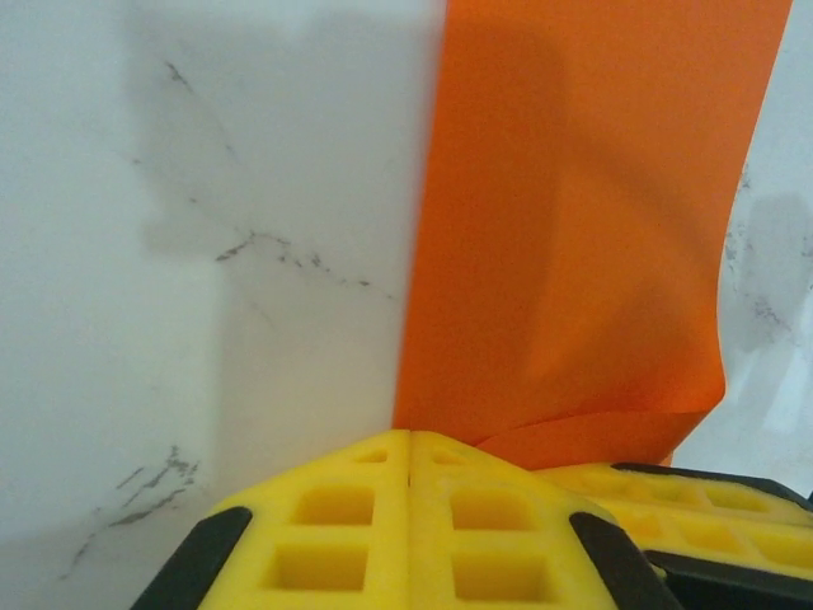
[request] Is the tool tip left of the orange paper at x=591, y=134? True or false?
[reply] true
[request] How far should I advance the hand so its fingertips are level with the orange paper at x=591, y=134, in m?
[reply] Roughly 0.035 metres ahead of the tips.
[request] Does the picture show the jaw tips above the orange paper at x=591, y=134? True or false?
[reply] False.
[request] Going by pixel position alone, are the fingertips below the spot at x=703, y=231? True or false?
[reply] True.
